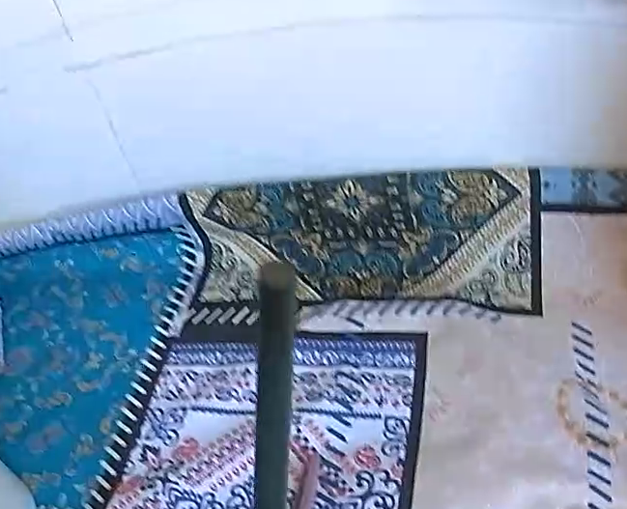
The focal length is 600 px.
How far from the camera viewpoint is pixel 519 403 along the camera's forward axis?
31.5cm

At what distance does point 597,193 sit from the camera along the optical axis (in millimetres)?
360

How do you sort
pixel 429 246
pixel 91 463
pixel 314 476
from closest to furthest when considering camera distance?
pixel 314 476 < pixel 91 463 < pixel 429 246

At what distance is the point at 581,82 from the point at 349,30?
0.14m

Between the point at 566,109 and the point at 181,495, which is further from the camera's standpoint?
the point at 566,109

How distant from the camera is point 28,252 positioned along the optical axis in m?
0.49

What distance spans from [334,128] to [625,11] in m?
0.20

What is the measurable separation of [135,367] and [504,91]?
0.30 meters

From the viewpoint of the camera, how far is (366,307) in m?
0.39

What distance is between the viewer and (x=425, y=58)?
34.1 cm

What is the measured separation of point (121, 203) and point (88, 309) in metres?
0.09

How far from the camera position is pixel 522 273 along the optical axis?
0.39 m

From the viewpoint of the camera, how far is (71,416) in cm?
36.9

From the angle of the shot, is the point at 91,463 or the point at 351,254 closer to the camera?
the point at 91,463

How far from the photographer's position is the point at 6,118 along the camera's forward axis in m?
0.42

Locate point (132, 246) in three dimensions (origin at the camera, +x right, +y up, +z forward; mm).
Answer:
(-146, 10, 473)

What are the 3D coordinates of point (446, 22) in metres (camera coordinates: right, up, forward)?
(0.077, 0.137, 0.323)

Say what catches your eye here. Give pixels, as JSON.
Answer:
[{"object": "dark chopstick", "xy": [272, 387]}]
